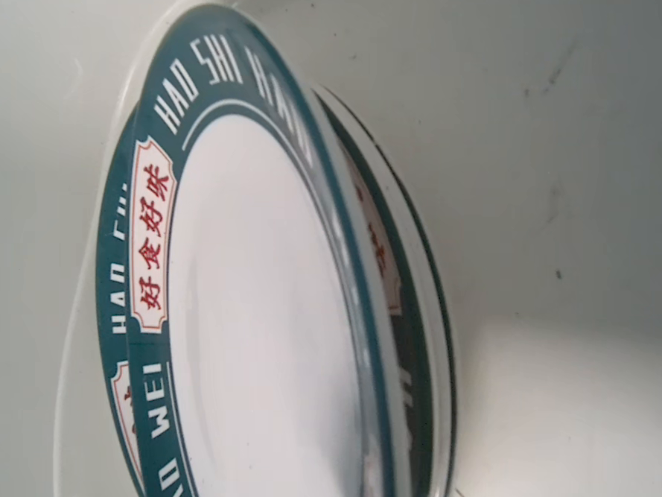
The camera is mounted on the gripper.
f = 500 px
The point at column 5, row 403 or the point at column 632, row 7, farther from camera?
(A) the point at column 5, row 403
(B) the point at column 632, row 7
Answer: A
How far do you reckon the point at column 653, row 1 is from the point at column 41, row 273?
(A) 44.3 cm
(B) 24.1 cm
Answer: B
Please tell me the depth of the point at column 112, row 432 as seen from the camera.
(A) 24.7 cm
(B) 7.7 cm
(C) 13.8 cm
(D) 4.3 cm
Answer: A
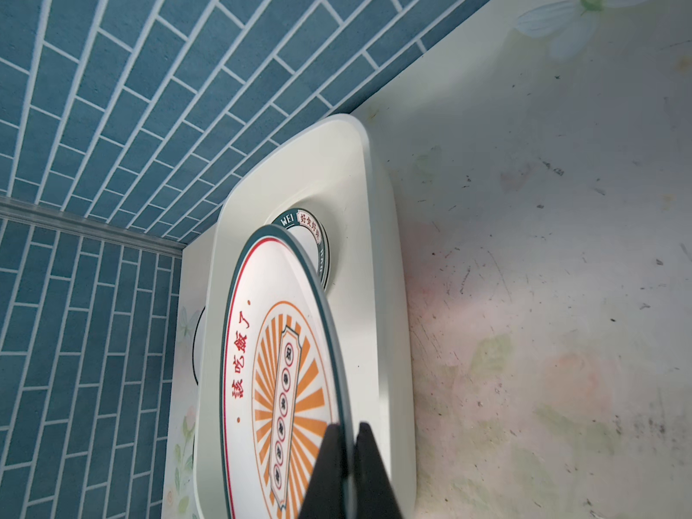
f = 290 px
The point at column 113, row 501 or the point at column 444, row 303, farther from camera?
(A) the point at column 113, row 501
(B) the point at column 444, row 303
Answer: A
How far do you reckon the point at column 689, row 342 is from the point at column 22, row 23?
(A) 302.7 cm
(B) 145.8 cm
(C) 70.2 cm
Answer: C
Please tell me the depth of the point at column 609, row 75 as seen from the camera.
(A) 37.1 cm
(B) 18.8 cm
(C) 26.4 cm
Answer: C
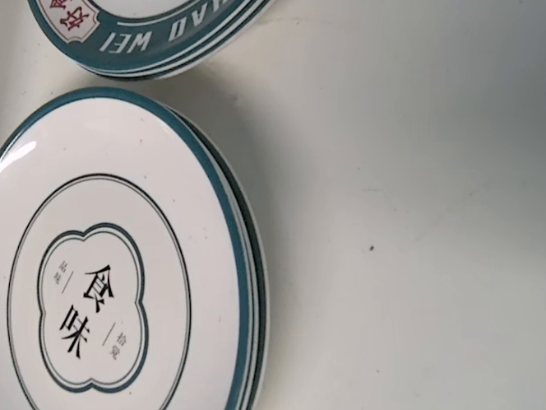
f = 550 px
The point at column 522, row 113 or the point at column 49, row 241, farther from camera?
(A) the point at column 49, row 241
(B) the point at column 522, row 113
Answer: A
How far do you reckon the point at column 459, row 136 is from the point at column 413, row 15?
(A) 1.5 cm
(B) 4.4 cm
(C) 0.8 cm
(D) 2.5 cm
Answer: B
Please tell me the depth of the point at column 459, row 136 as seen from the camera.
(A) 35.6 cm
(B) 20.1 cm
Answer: B
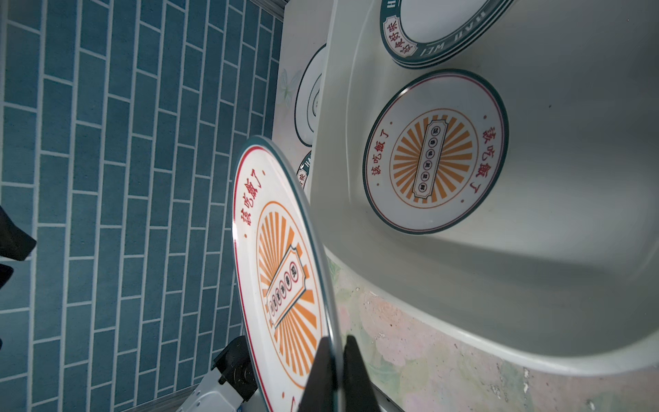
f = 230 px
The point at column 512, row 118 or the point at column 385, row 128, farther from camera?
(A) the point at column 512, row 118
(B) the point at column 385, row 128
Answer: B
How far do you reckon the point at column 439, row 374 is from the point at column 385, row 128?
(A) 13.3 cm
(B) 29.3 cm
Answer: B
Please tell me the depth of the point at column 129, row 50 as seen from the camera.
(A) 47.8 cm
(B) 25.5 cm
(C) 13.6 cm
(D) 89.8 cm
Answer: A
